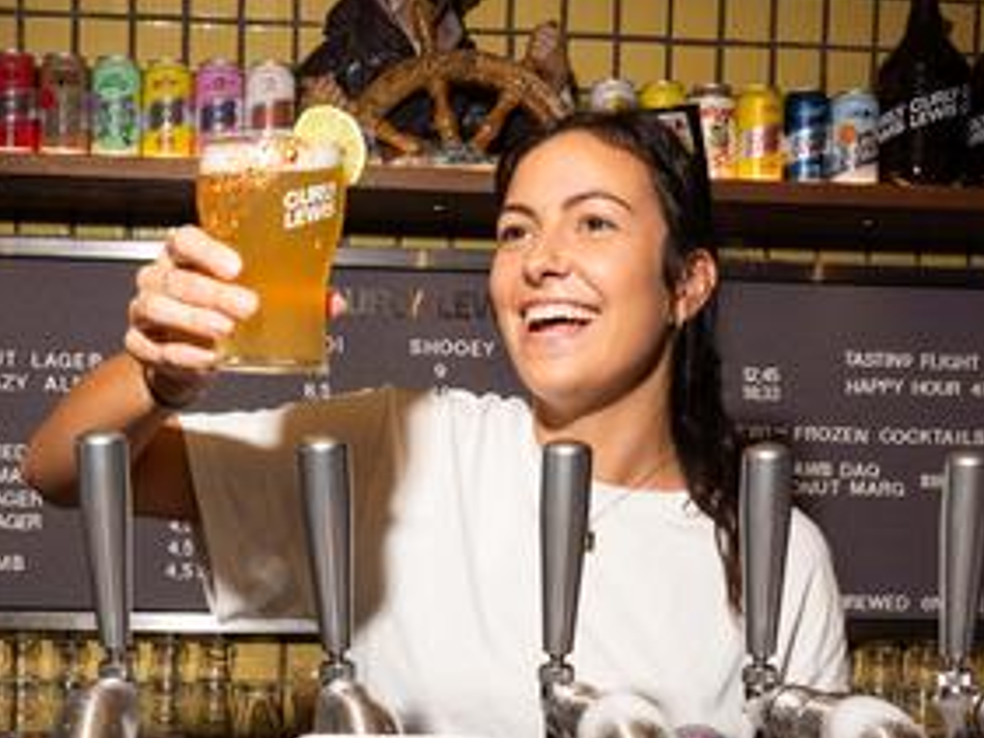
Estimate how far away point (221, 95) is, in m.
2.10
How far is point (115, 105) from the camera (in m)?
2.07
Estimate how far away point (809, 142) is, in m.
2.14
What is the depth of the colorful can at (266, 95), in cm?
210.0
